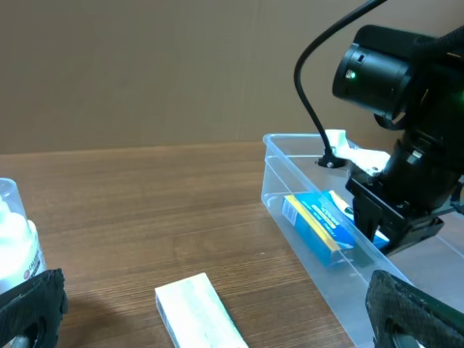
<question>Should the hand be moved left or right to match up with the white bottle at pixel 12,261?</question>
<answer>left</answer>
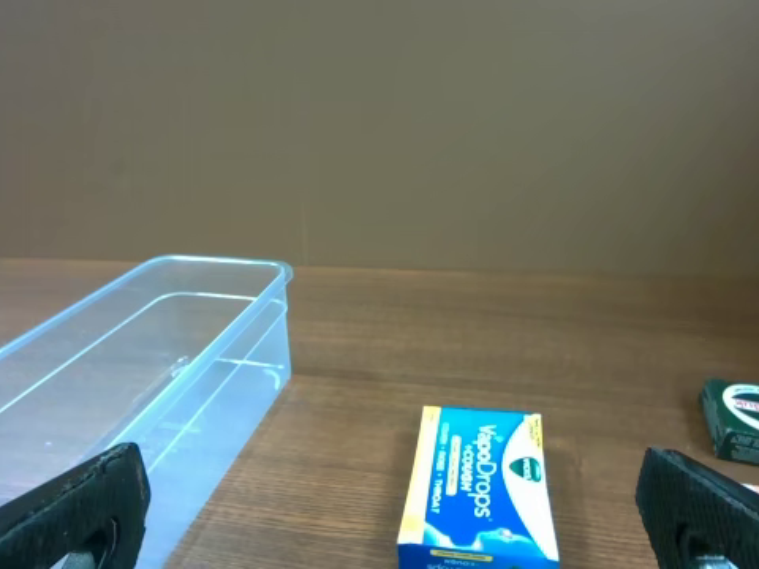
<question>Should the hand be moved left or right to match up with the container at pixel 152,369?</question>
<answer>left</answer>
